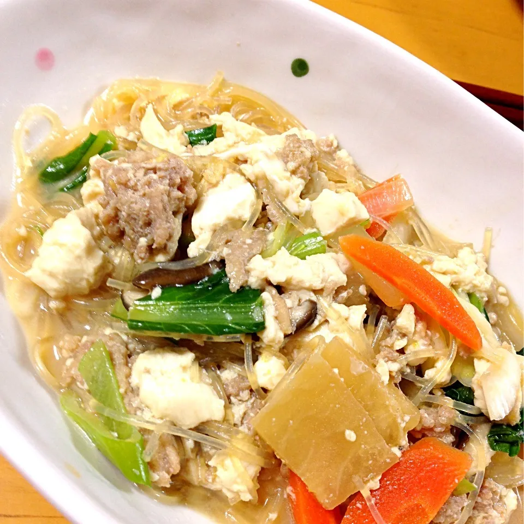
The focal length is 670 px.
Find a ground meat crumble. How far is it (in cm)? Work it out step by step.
Position in the image: (145, 202)
Opposite edges: (135, 152), (156, 260)
Size in pixels = sqrt((156 - 135)^2 + (260 - 152)^2) = 110 px
Actual size: about 3.2 cm
Distance from the camera = focal length * actual size / size in pixels = 670 * 3.2 / 110 = 19.5 cm
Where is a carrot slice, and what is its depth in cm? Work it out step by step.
Position in the image: (414, 286)
Opposite edges: (347, 234), (481, 338)
Size in pixels = sqrt((481 - 347)^2 + (338 - 234)^2) = 170 px
Actual size: about 5.1 cm
Distance from the camera = focal length * actual size / size in pixels = 670 * 5.1 / 170 = 20.1 cm
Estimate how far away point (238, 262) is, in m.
0.20
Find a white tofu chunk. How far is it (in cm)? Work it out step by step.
Position in the image: (299, 272)
Opposite edges: (248, 271), (345, 272)
Size in pixels = sqrt((345 - 248)^2 + (272 - 271)^2) = 97 px
Actual size: about 2.8 cm
Distance from the camera = focal length * actual size / size in pixels = 670 * 2.8 / 97 = 19.3 cm
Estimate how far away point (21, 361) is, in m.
0.19
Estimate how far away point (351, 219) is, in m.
0.21
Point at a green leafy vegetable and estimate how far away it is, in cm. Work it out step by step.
Position in the image: (102, 426)
Opposite edges: (84, 355), (137, 483)
Size in pixels = sqrt((137 - 84)^2 + (483 - 355)^2) = 139 px
Actual size: about 3.9 cm
Distance from the camera = focal length * actual size / size in pixels = 670 * 3.9 / 139 = 18.8 cm
